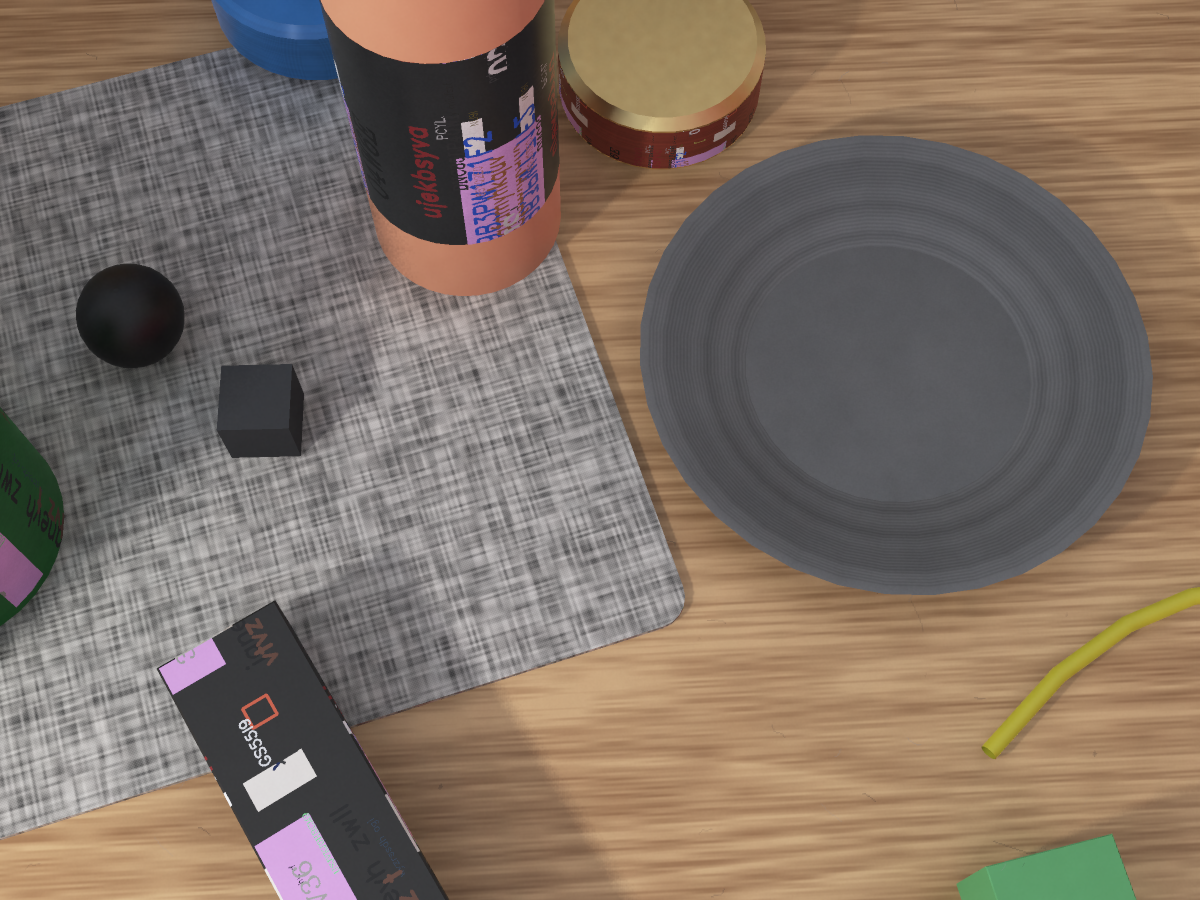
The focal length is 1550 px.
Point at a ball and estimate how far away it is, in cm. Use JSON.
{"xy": [130, 315], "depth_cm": 57.2}
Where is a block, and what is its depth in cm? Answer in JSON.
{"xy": [260, 410], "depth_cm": 57.0}
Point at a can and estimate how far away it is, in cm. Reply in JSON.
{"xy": [660, 77], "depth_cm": 62.1}
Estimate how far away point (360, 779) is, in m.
0.51
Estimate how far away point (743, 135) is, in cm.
65.2
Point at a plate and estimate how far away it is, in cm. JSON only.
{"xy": [896, 365], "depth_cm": 60.6}
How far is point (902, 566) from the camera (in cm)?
56.1
